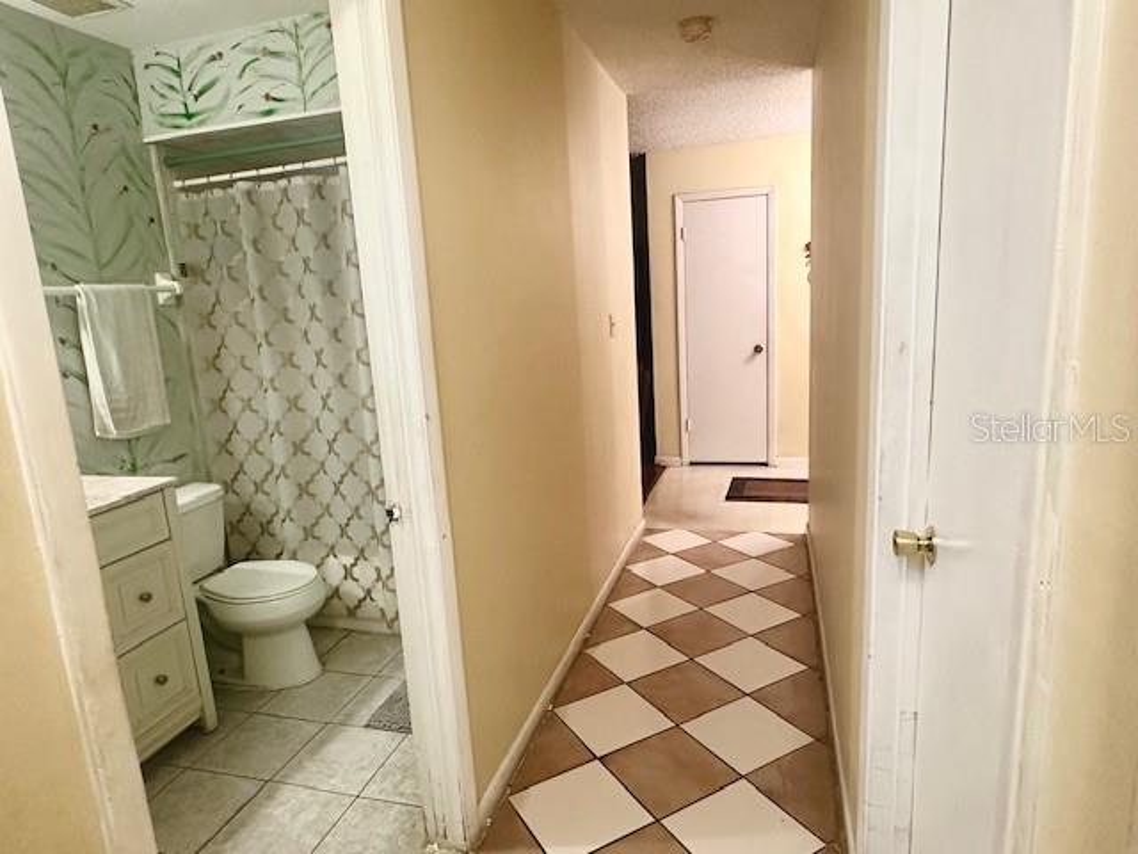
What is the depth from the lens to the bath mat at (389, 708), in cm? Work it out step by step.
Edges: (402, 681), (402, 733)
Real span across the line of sight ≈ 17.4 cm
Span in the image = 733 − 681 = 52 px
Focal length ≈ 680 px
Depth = focal length × real span ÷ span in the image = 680 × 17.4 ÷ 52 = 227.5 cm
